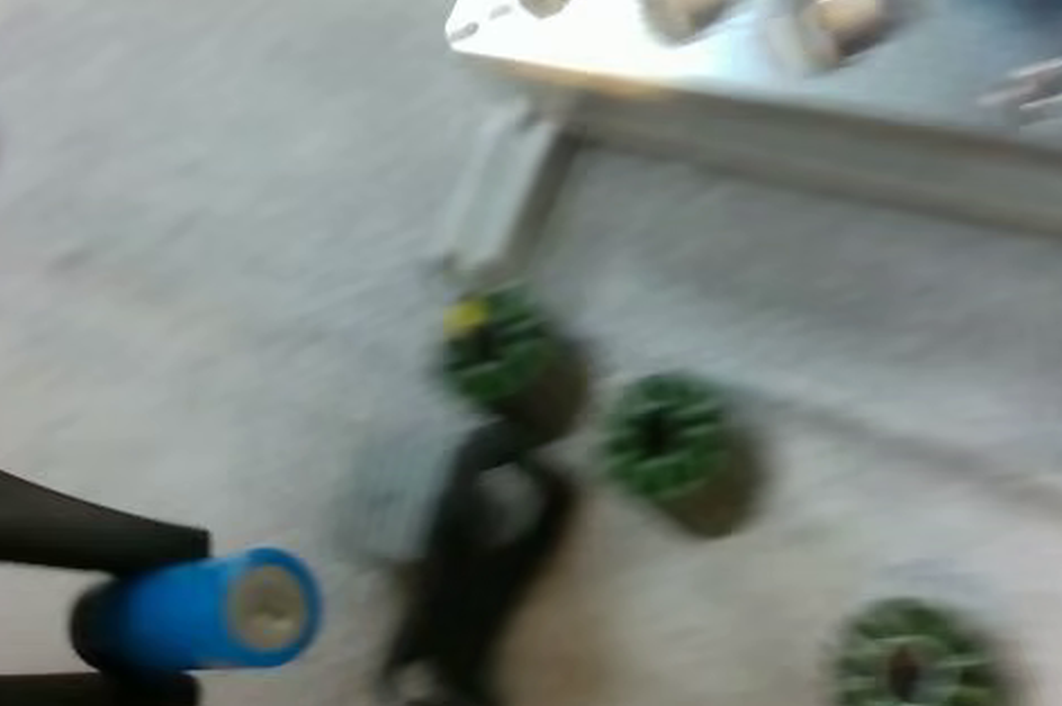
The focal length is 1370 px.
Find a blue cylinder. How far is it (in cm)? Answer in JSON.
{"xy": [244, 610], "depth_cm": 20.1}
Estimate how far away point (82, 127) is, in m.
0.60
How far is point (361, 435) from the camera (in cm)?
48.1
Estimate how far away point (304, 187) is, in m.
0.53
